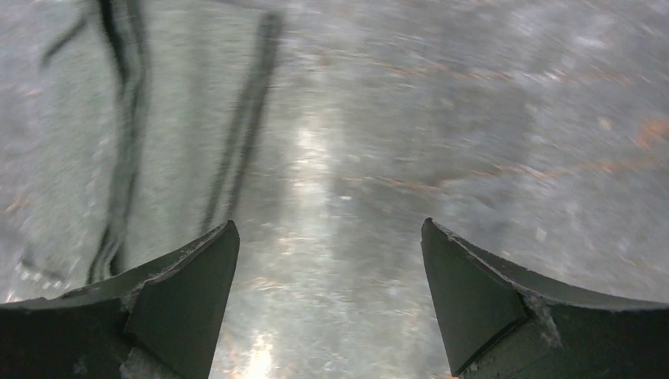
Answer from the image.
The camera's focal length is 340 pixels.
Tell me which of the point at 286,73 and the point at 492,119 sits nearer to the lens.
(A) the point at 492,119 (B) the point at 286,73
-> A
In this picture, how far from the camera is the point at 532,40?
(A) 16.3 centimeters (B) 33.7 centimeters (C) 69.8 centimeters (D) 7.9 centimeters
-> A
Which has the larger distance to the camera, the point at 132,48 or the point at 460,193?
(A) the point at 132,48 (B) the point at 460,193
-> A
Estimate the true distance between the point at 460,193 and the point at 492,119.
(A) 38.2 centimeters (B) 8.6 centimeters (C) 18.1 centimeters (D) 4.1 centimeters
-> D
